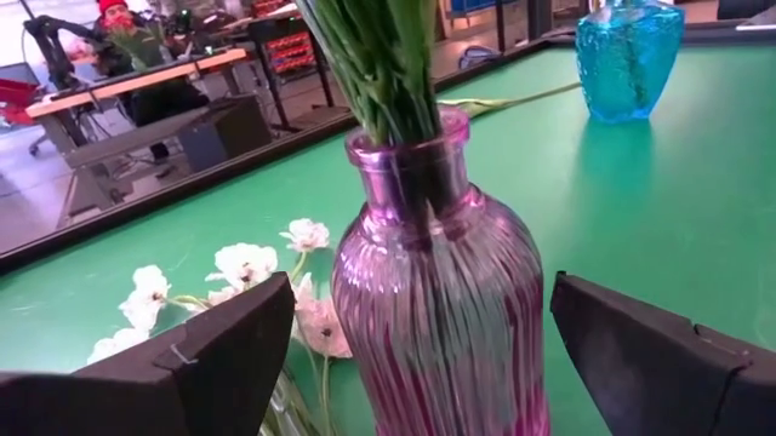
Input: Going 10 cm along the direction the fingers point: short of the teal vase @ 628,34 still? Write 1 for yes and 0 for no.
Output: 1
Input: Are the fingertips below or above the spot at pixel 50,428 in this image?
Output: above
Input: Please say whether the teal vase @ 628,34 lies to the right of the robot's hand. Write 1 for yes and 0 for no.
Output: 1
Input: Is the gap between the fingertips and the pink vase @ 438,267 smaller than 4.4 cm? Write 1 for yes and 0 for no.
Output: 1
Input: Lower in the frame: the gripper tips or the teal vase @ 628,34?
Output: the gripper tips
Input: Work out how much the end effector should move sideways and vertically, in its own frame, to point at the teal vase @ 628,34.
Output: right by 19.3 cm; up by 9.3 cm
